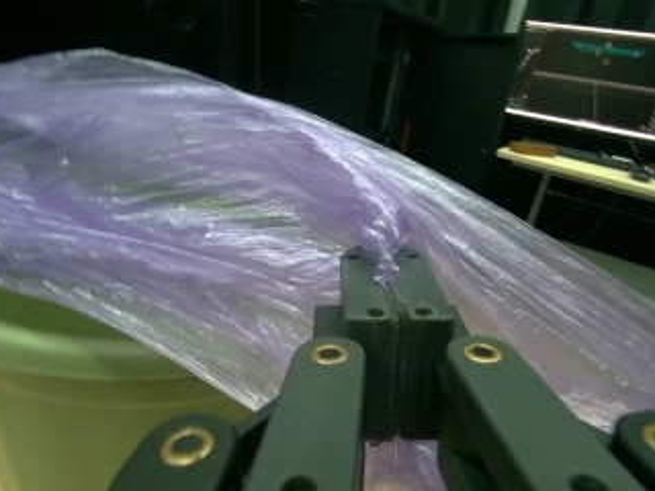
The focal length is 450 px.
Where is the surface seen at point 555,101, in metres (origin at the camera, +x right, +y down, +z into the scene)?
(0.856, -0.541, 1.633)

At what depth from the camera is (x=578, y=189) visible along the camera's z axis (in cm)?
179.1

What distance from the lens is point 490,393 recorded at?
0.06 meters

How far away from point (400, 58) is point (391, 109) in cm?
22.2

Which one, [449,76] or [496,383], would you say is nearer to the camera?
[496,383]

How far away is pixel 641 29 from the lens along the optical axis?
61.58 inches

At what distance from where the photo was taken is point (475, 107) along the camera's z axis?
168.5 centimetres

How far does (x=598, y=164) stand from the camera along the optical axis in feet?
4.88

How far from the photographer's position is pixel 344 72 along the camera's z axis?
156.6cm

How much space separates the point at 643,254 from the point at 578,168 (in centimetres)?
67.6

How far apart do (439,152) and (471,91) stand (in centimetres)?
27.9

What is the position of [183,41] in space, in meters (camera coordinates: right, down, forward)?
(-0.453, -0.642, 1.410)

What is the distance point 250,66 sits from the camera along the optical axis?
1.53 m

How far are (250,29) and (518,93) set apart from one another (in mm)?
1014

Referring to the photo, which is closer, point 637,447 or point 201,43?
point 637,447

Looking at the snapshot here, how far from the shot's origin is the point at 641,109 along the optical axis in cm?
152.7

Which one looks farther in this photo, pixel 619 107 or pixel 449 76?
pixel 449 76
